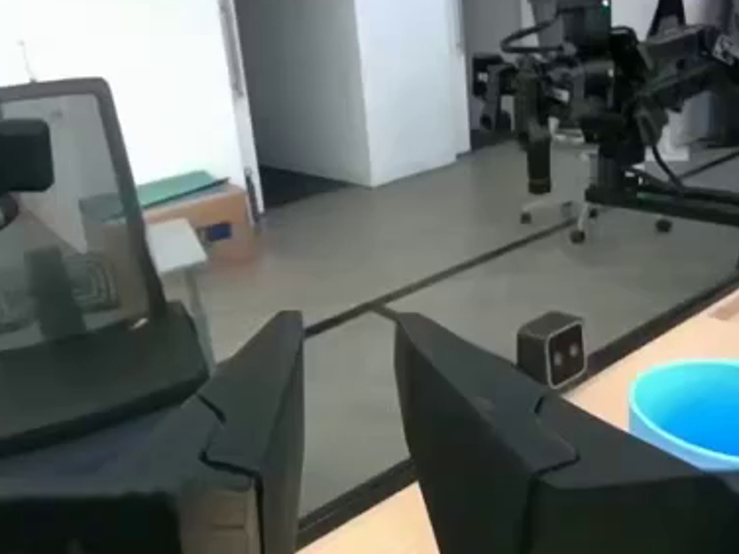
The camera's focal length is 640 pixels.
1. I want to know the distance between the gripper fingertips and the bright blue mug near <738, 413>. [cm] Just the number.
31.5
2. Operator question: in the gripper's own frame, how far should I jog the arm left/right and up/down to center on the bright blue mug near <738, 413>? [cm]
21.3 right and 14.8 down
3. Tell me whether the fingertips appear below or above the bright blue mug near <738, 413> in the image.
above
